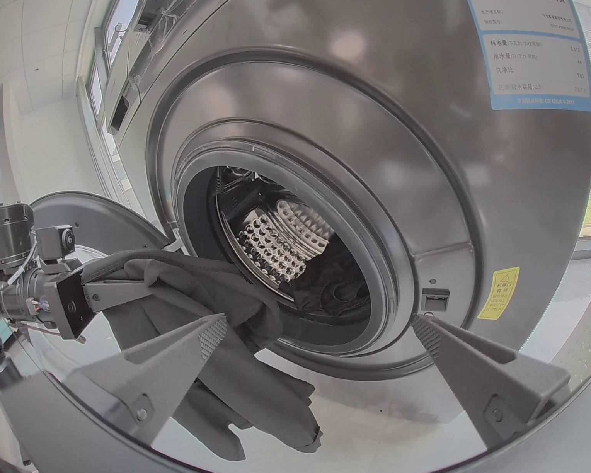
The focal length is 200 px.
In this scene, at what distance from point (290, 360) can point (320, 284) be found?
173 millimetres

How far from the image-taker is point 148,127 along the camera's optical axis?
198 mm

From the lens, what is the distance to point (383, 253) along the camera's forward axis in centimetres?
13.7

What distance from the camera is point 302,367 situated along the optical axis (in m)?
0.378

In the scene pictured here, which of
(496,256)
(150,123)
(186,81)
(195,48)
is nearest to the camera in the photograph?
(496,256)

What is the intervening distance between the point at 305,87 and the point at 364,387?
0.417 metres

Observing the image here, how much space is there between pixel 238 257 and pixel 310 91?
34.4 cm

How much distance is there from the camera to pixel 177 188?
0.780 ft

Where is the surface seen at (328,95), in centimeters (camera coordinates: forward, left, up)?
(9.2, -1.7, 7.7)

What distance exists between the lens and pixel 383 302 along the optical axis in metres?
0.163

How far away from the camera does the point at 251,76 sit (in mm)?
106

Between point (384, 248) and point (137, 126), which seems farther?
point (137, 126)

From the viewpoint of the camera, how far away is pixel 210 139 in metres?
0.164

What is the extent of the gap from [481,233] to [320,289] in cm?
28.1

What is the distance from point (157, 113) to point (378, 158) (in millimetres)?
233

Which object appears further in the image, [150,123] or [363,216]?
[150,123]

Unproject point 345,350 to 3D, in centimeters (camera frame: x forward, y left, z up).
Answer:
(25.3, -6.5, -15.8)

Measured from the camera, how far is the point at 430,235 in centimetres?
11.0

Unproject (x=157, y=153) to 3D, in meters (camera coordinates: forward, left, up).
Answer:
(0.221, 0.182, 0.102)

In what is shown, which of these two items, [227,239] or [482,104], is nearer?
[482,104]

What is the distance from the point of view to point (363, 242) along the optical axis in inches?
5.51

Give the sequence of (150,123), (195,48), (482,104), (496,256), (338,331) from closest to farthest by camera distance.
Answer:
(482,104), (496,256), (195,48), (150,123), (338,331)
